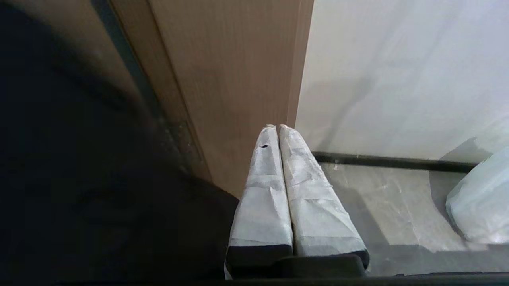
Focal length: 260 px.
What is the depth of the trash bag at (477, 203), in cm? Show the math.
Real size ≈ 20.4 cm
Edges: (477, 165), (477, 243)
Size in the image = 243 - 165 = 78 px
Distance = focal length × real size / size in the image = 260 × 20.4 / 78 = 68.0 cm
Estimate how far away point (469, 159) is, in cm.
78.2
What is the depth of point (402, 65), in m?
0.528
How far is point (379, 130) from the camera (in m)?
0.708
